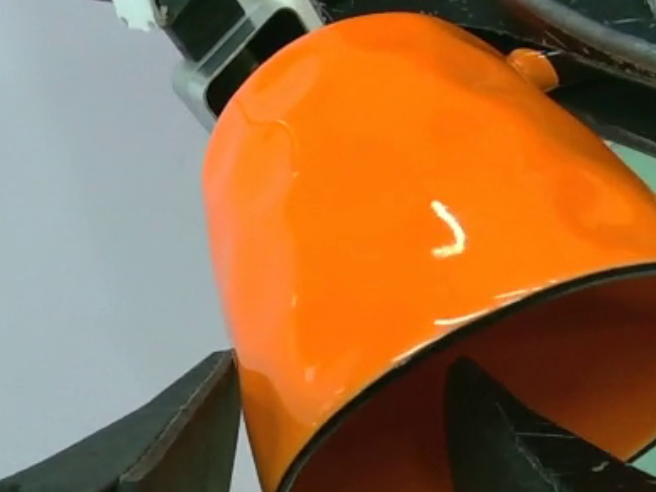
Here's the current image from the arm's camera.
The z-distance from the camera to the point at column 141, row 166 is 59.7cm.
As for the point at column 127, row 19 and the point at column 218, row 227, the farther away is the point at column 127, row 19.
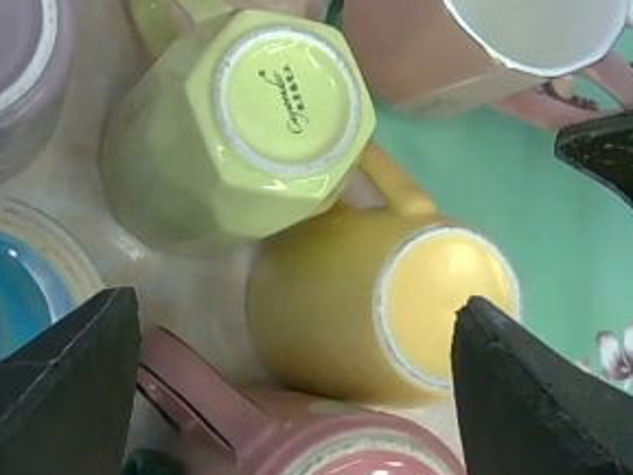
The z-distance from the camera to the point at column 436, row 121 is 40.1cm.
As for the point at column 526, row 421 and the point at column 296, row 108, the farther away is the point at column 296, row 108.
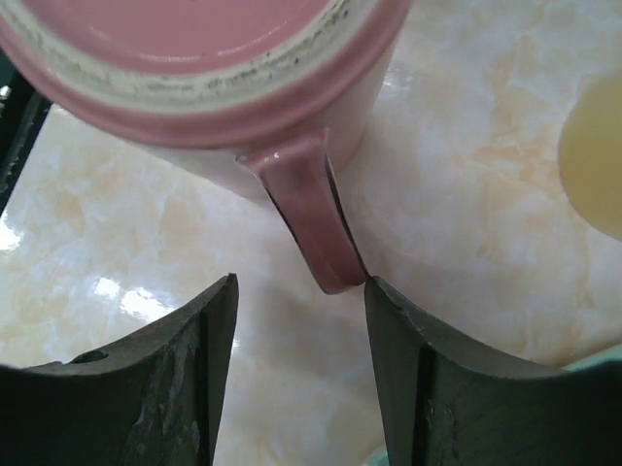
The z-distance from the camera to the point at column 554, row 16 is 17.3cm.
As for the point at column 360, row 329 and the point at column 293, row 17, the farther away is the point at column 360, row 329.
